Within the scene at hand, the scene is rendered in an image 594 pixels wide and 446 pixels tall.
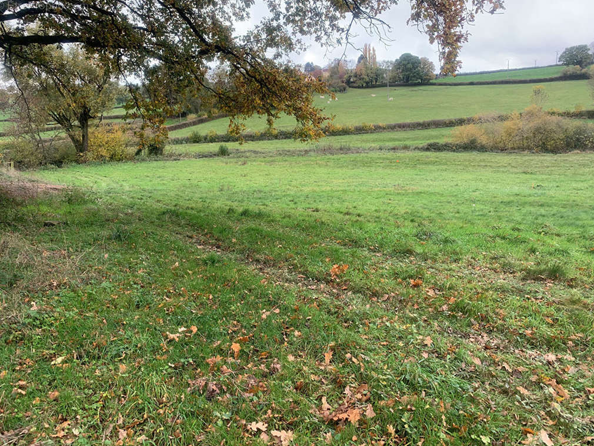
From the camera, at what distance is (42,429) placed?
3109 mm

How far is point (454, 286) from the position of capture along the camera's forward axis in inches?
248

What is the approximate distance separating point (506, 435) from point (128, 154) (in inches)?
1769

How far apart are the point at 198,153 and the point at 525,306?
144ft

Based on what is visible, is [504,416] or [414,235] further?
[414,235]

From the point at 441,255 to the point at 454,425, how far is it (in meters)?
5.32

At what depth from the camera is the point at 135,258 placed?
7.42 meters

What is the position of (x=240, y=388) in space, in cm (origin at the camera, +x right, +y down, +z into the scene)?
(-69, 200, 382)

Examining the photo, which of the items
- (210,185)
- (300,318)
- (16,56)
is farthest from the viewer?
(210,185)

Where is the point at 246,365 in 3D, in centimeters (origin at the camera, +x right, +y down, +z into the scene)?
(-68, 189, 421)

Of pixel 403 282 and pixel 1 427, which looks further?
pixel 403 282

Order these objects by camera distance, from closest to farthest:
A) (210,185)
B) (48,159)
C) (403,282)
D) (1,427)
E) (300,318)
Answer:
(1,427) < (300,318) < (403,282) < (210,185) < (48,159)

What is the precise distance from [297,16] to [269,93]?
2671mm

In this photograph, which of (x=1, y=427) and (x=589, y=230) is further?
(x=589, y=230)

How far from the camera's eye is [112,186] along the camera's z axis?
2139 cm

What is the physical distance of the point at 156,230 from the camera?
32.2 feet

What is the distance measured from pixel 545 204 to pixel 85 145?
1692 inches

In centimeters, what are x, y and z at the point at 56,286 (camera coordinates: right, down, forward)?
(-427, 112, 563)

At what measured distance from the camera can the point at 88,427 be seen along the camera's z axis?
323 cm

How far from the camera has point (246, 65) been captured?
442 inches

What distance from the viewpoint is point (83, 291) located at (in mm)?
5624

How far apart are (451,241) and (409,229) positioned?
1514mm

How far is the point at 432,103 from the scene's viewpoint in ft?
238
